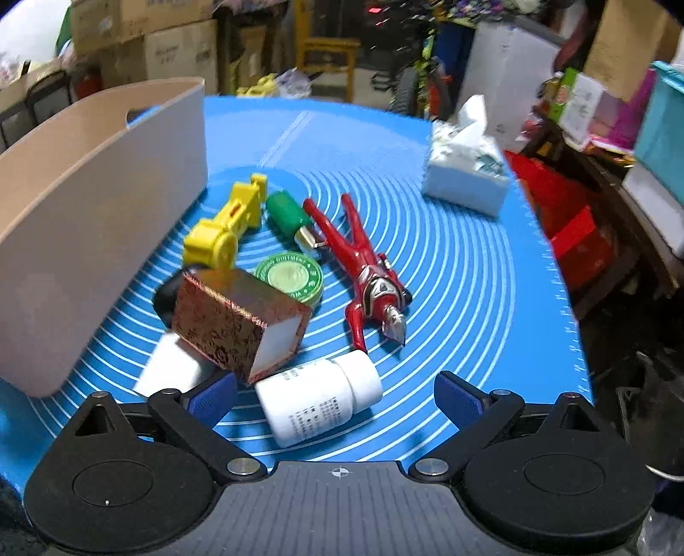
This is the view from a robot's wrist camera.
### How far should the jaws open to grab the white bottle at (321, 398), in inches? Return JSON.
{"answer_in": 1.4}

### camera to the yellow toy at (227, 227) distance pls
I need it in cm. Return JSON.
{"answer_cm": 20.8}

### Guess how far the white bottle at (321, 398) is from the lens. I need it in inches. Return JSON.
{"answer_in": 5.6}

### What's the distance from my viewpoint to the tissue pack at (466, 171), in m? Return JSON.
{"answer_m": 0.286}

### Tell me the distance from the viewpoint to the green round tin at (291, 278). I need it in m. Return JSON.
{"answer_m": 0.208}

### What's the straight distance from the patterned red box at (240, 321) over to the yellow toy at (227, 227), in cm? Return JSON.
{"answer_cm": 9.6}

